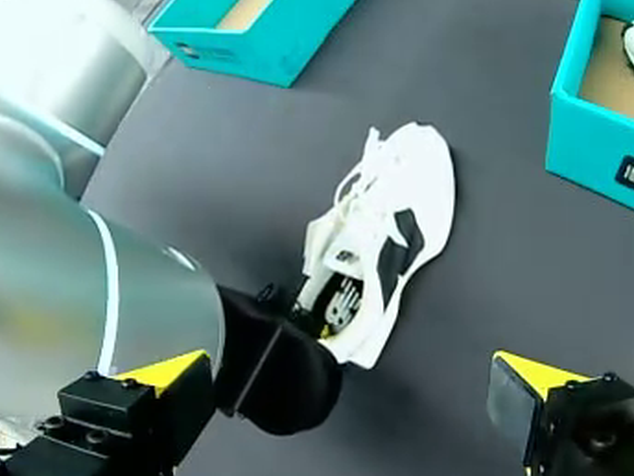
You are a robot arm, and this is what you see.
**Question:** What's the camera depth reading for the shoe at column 387, row 224? Give it in millimetres.
**Answer:** 386

**Question:** Please check if the shoe at column 387, row 224's width goes beyond 200 millimeters.
**Answer:** no

**Question:** What is the longest measurement of the shoe at column 387, row 224? Give it in millimetres.
**Answer:** 250

